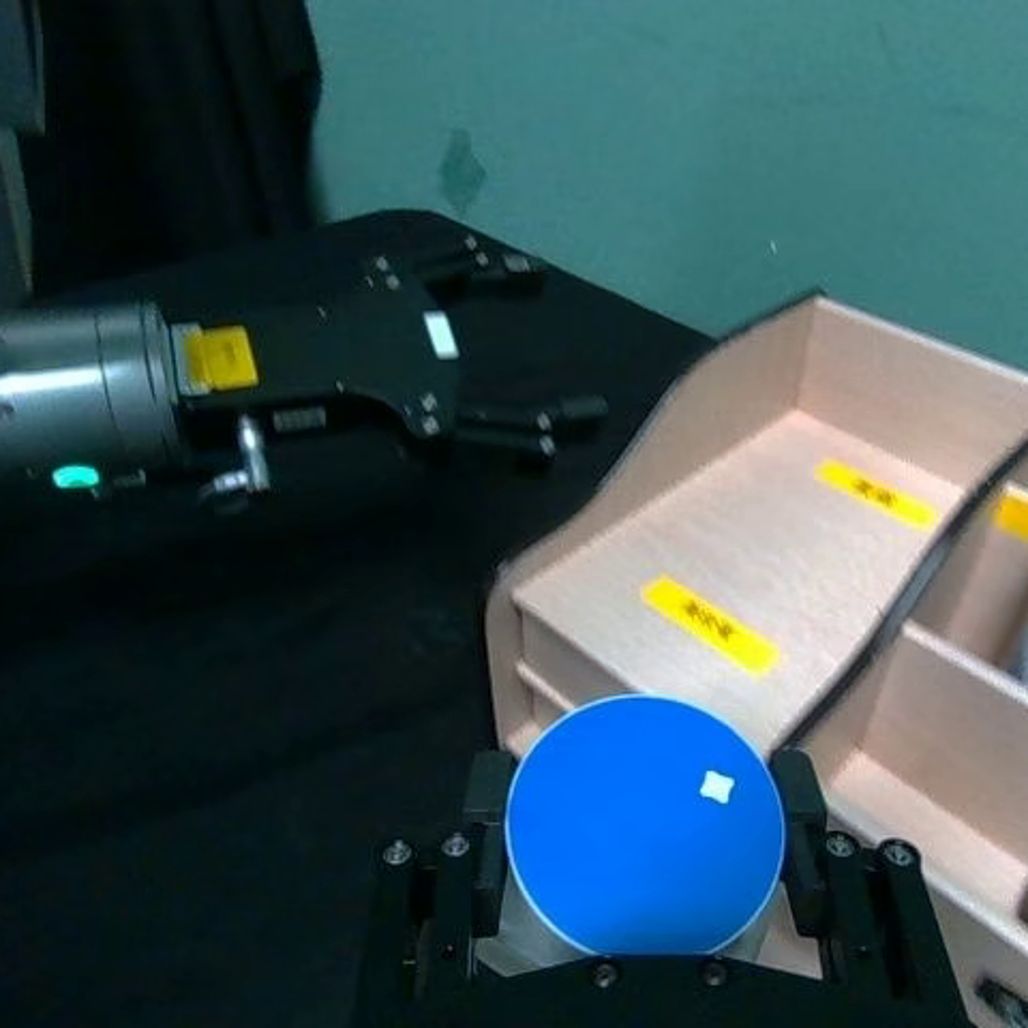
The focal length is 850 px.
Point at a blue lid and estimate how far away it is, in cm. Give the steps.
Position in the image: (643, 834)
Endpoints: (506, 825), (782, 825)
Apparent size = 782 - 506 = 276 px
Physical size ≈ 4.6 cm
Distance = focal length * physical size / apparent size = 850 * 4.6 / 276 = 14.2 cm
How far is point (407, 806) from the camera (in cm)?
31.5
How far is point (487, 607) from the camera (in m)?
0.28
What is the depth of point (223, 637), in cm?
37.9
